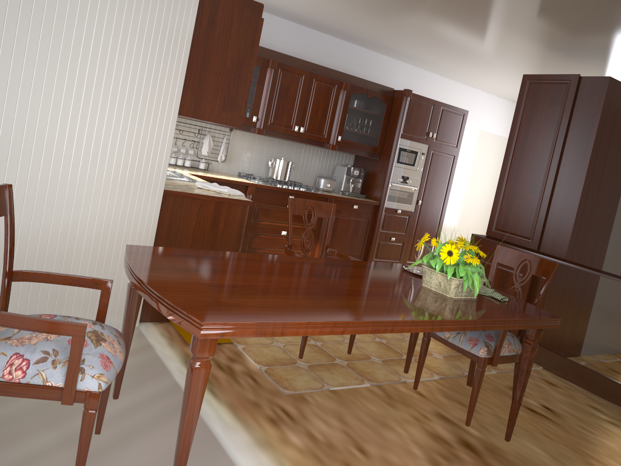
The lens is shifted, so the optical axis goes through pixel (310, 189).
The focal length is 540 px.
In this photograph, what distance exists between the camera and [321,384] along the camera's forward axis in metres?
2.87

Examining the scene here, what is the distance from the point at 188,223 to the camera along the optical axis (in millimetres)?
3279

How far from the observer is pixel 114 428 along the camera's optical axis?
6.91 ft

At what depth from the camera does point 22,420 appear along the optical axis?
2038mm

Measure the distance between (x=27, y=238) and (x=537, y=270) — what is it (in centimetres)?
233

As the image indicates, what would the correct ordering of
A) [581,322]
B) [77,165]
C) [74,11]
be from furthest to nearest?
[581,322] → [77,165] → [74,11]

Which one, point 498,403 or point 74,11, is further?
point 498,403

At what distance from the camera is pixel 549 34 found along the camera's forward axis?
409cm

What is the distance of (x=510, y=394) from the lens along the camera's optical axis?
3.31 metres

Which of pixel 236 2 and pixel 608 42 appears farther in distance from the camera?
pixel 608 42

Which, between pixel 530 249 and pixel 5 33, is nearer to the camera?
pixel 5 33

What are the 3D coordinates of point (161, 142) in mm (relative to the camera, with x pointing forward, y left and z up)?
(2992, 831, 267)

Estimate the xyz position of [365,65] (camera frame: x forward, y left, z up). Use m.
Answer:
(6.05, -0.63, 1.40)

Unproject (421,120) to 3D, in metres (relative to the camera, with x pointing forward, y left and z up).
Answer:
(5.86, -1.21, 0.76)

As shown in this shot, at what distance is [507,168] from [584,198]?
0.68 metres

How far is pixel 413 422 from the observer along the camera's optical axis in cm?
268

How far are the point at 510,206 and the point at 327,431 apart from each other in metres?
2.76

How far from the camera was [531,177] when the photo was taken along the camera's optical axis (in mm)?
4339

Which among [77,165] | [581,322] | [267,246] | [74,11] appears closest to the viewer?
[74,11]

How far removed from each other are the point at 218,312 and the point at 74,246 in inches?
59.0

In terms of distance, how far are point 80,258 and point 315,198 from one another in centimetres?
290

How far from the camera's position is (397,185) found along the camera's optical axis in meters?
5.81

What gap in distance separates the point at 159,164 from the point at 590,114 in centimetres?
315
